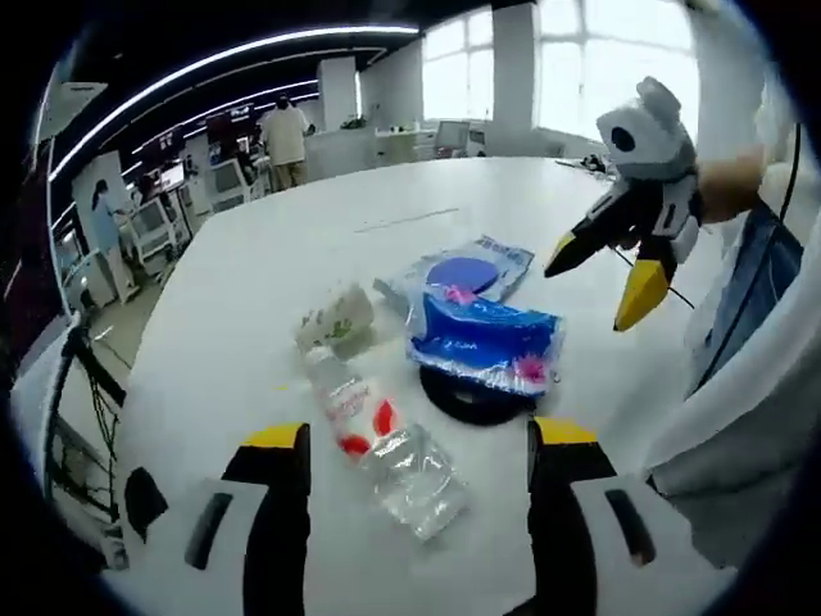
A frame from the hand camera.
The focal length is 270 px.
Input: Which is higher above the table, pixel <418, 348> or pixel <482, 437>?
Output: Pixel <418, 348> is higher.
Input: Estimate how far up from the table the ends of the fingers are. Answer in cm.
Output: The tips are 9.7 centimetres up.
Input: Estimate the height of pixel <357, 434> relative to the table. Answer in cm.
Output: Its height is 5.3 centimetres.
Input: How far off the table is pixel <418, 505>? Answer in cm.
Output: It's 2.8 centimetres up.
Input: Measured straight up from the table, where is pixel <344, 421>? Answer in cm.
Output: It's 5.3 centimetres up.
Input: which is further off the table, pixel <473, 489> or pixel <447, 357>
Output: Pixel <447, 357> is higher.
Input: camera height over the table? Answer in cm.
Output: The camera is at 21.6 centimetres.
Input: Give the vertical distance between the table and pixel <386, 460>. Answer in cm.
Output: It's 4.9 centimetres up.
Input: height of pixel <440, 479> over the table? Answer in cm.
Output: It's 3.9 centimetres up.
